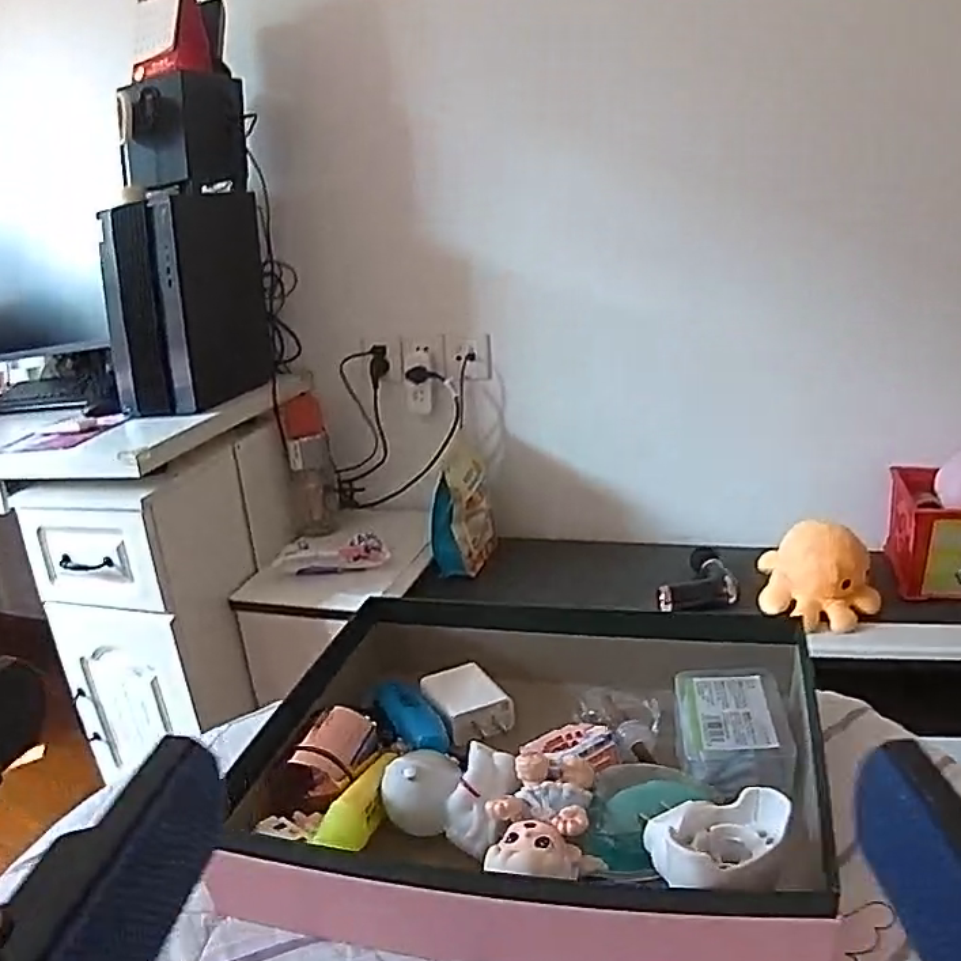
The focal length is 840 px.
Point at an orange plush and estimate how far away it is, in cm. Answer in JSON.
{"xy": [817, 567], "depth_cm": 120.2}
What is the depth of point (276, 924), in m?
0.344
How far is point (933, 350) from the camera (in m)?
1.330
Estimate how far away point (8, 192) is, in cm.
161.6
